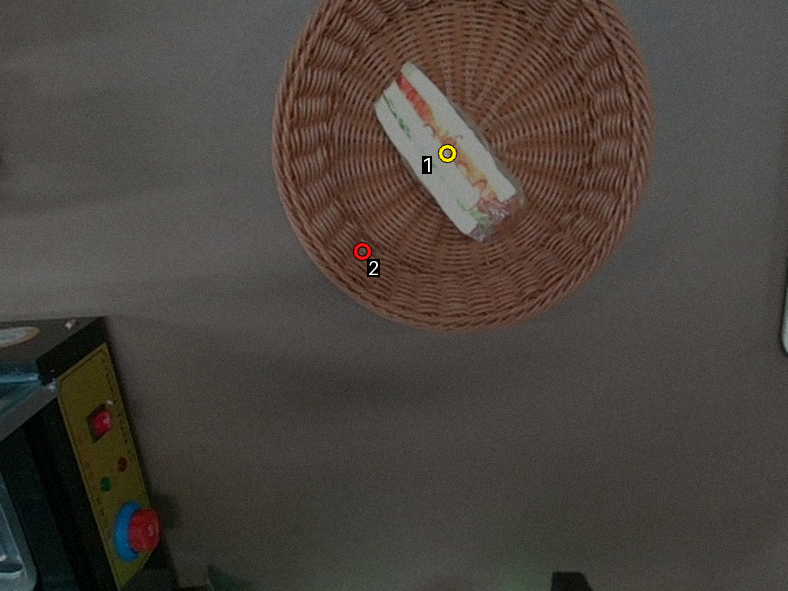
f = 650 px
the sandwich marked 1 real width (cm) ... 5.1
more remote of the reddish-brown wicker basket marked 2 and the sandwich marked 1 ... reddish-brown wicker basket
